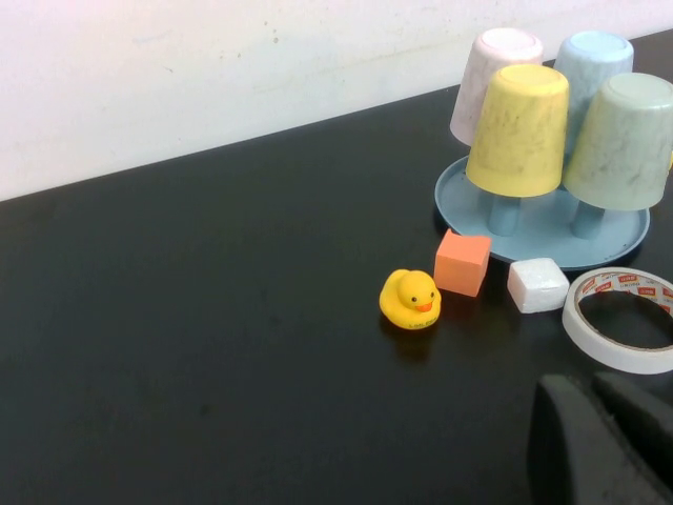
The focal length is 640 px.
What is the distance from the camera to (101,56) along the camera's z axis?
0.613m

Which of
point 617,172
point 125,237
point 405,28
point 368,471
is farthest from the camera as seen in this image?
point 405,28

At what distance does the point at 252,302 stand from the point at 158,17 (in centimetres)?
30.4

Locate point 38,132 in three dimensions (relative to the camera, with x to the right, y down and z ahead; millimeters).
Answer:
(-290, -123, 624)

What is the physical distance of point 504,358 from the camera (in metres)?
0.465

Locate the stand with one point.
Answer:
(536, 240)

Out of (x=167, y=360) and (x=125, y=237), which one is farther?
(x=125, y=237)

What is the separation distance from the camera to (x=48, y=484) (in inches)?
15.36

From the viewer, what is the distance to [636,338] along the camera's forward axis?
47.6 centimetres

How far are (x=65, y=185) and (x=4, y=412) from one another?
290 mm

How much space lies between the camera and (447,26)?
2.578 ft

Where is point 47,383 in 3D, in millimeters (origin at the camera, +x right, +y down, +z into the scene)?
(-203, 87, 451)

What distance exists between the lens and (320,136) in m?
0.731

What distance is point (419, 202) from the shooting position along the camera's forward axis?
0.624 metres

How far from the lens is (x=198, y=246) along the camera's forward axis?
1.877 feet

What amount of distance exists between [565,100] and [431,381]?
0.231 meters

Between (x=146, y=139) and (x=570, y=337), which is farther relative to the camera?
(x=146, y=139)

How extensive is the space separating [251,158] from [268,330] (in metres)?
0.267
